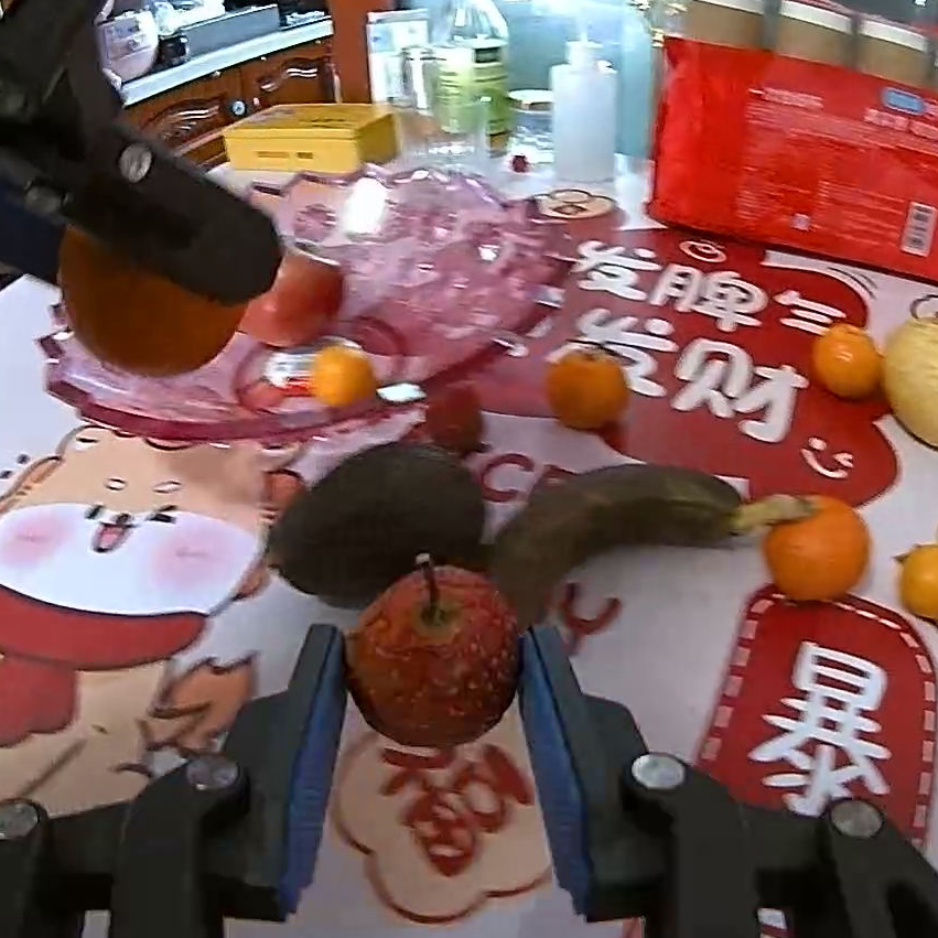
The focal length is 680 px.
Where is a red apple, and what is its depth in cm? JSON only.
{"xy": [432, 658], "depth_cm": 10.5}
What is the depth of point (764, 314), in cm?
39.0
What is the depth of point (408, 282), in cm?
40.6
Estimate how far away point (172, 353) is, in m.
0.119
